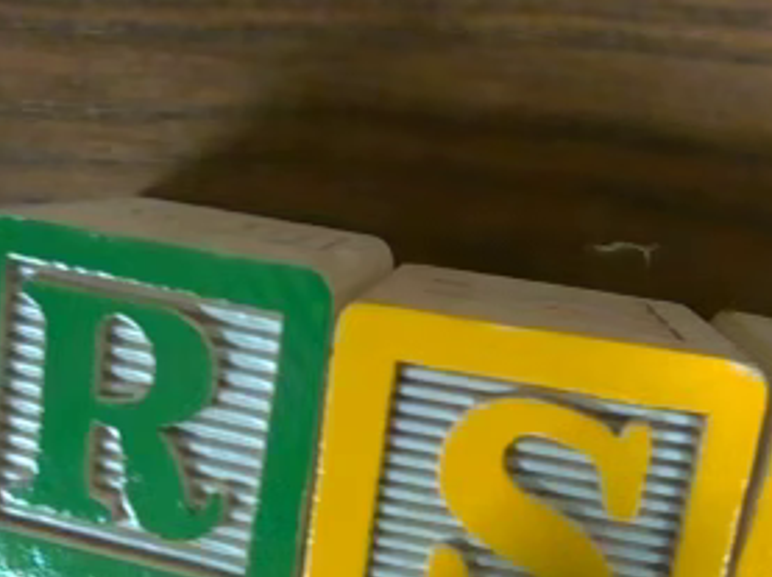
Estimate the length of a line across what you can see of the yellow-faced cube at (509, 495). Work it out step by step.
Actual size ≈ 3.0 cm
Opposite edges: (321, 459), (731, 538)
Size in the image = √((731 - 321)² + (538 - 459)²) = 418 px
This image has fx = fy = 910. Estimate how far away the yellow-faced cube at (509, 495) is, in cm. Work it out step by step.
Distance = focal length · actual size / size in the image = 910 · 3.0 / 418 = 6.5 cm
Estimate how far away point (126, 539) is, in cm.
7.4
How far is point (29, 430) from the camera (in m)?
0.074
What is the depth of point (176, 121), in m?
0.097
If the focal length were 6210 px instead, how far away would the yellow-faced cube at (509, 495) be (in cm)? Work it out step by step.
Distance = focal length · actual size / size in the image = 6210 · 3.0 / 418 = 44.6 cm
